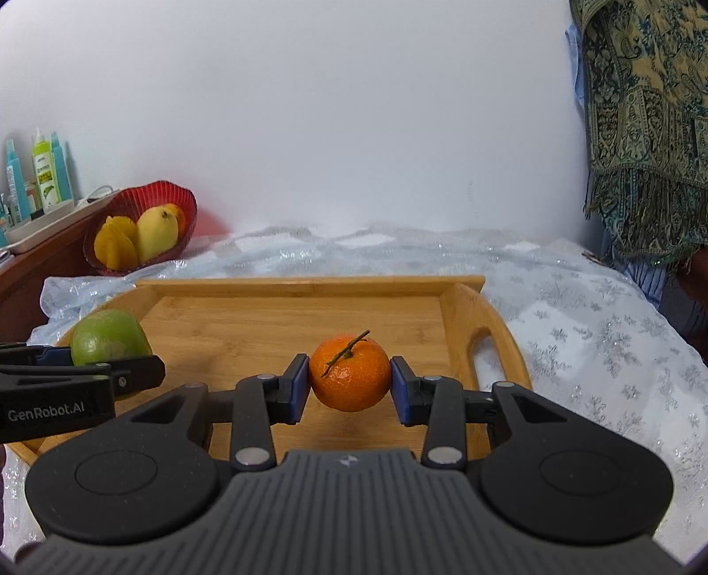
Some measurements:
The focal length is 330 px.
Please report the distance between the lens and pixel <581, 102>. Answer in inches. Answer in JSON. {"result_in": 16}
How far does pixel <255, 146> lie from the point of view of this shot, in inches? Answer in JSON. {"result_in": 21}
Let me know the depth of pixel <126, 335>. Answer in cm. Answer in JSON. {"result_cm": 16}
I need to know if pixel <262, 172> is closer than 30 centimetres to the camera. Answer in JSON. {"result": false}
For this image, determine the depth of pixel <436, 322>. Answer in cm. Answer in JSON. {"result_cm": 26}
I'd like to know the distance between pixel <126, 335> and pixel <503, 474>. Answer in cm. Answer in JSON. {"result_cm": 20}
